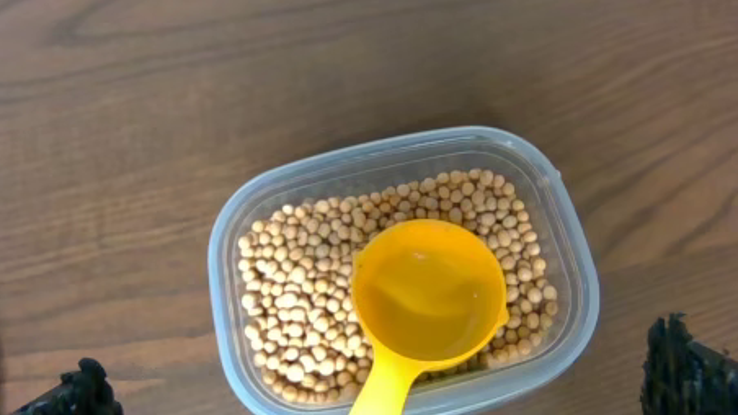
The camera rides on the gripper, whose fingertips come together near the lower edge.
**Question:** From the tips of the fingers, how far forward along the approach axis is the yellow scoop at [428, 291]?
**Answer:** 12.5cm from the fingertips.

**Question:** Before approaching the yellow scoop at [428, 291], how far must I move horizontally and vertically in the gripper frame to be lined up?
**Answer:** Move 2.9cm right and 5.8cm down.

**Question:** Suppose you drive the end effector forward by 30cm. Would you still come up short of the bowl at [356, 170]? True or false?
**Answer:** False

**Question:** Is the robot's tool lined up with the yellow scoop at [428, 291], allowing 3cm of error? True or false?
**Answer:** False

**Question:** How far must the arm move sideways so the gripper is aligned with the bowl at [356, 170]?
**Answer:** Roughly 0.3cm left.

